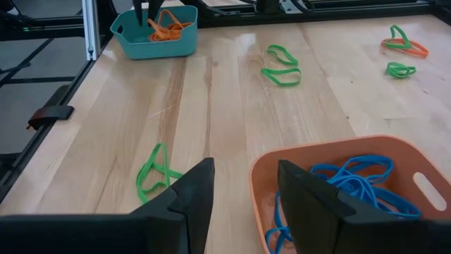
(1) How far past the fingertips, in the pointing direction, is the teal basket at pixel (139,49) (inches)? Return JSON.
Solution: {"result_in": 13.5}
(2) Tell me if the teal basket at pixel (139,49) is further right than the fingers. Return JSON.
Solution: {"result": false}
